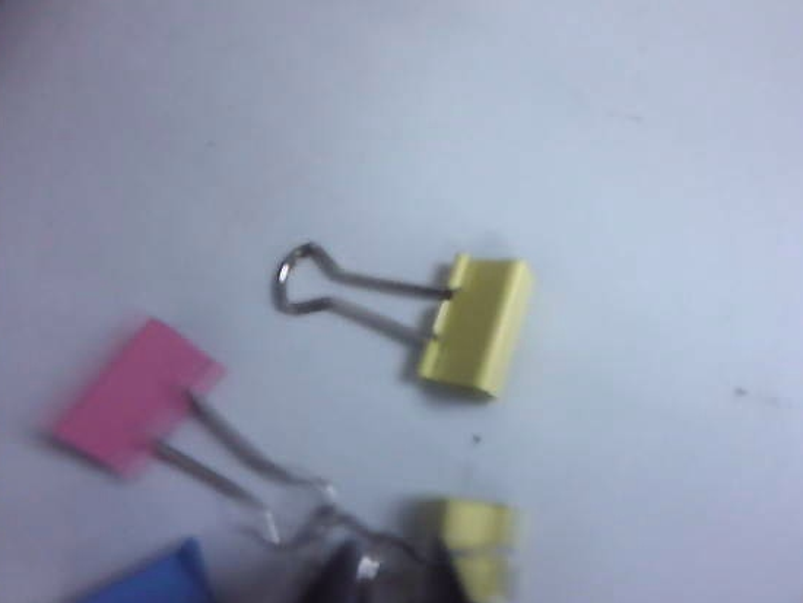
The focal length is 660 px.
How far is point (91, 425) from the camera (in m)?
0.116
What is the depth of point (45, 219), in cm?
13.3
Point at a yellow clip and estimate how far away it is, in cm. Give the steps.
Position in the image: (470, 342)
Edge pixels: (277, 270), (519, 332)
Apparent size = √((519 − 277)² + (332 − 270)²) = 250 px
Physical size ≈ 4.9 cm
Distance from the camera = focal length × physical size ÷ apparent size = 660 × 4.9 ÷ 250 = 12.9 cm
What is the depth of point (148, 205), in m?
0.135
